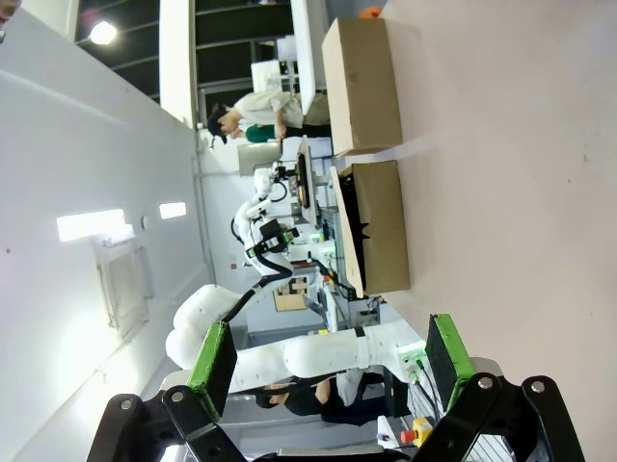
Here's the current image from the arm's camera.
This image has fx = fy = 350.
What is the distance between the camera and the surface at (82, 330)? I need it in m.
2.096
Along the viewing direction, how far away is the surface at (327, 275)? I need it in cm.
267.3
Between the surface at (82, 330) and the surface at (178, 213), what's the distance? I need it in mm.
2771
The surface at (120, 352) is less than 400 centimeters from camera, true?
Yes
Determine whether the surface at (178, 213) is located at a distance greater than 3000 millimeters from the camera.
Yes
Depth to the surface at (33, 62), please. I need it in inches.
59.4
